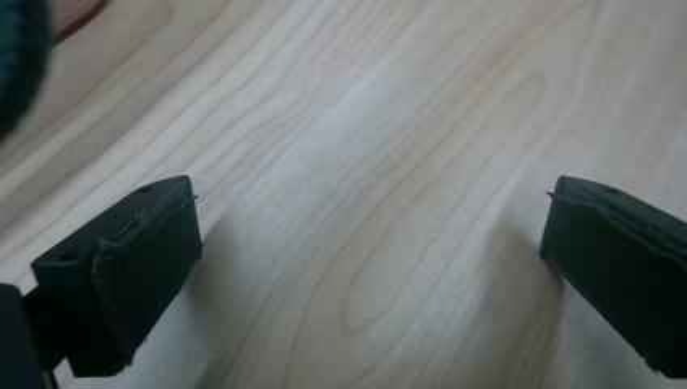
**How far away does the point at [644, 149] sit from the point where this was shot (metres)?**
Approx. 0.111 metres.

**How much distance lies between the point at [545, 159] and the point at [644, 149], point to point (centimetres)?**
Approx. 3.3 centimetres.

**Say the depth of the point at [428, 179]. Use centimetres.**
Approx. 10.6 centimetres.

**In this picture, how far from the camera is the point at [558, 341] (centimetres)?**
Approx. 8.9 centimetres.

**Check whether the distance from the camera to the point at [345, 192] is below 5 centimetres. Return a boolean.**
False

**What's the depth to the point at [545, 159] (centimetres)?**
Approx. 10.9 centimetres.

